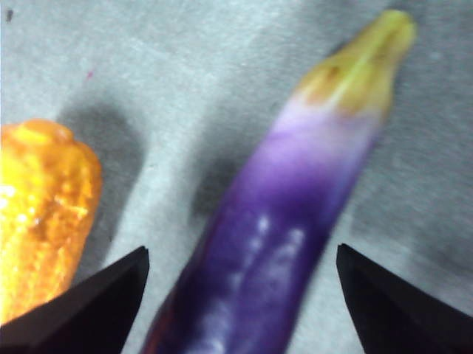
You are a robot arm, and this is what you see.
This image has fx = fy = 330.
How far must I translate sideways so my jaws align with the eggplant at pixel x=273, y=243? Reply in plain English. About 0.3 inches to the right.
What is the depth value of the eggplant? Reply in plain English. Depth: 4.0 inches.
